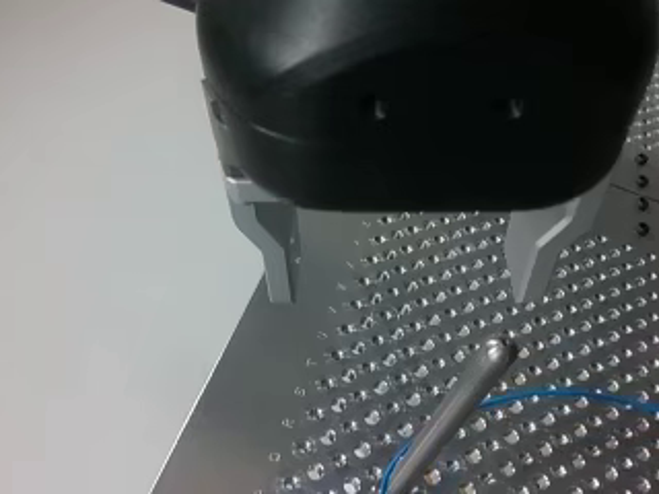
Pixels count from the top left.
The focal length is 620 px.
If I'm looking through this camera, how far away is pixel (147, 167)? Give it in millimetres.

447

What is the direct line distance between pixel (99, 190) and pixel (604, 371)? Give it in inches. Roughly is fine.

14

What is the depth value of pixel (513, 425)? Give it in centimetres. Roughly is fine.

36

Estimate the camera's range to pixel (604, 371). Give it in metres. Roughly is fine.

0.40

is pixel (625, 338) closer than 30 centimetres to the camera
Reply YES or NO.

NO

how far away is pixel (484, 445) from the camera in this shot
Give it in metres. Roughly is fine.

0.35

